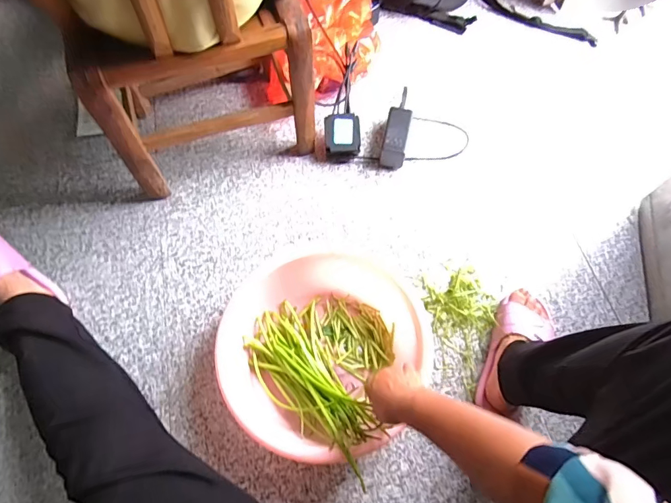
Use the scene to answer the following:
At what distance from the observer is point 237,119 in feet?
2.492

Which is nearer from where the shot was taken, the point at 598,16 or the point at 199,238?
the point at 199,238

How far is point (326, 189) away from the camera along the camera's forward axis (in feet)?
2.844

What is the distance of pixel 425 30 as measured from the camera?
1.099 m

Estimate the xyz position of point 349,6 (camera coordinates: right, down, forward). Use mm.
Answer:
(32, -563, 948)

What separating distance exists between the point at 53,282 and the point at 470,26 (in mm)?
1129

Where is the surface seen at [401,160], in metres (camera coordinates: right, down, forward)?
(0.140, -0.193, 0.873)

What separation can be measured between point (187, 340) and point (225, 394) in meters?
0.176

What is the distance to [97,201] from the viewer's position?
861 mm

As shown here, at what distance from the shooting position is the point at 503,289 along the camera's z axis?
768 mm

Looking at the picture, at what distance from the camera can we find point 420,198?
86.9 centimetres

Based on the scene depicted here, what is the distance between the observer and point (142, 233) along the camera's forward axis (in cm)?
82.5

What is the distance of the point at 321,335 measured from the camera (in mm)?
724

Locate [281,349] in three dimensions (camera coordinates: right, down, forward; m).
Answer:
(-0.090, 0.162, 0.682)

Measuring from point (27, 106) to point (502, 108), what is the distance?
3.832ft

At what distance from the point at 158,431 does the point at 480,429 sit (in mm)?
385

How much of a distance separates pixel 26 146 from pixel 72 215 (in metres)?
0.230

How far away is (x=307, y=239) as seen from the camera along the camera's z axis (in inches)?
32.26

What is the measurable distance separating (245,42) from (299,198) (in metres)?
0.311

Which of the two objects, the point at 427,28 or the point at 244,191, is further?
the point at 427,28

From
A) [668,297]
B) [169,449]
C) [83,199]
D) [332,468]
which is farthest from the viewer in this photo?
[83,199]

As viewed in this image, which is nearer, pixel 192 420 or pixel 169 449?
pixel 169 449

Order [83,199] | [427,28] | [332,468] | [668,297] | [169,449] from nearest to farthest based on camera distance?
[169,449]
[332,468]
[668,297]
[83,199]
[427,28]
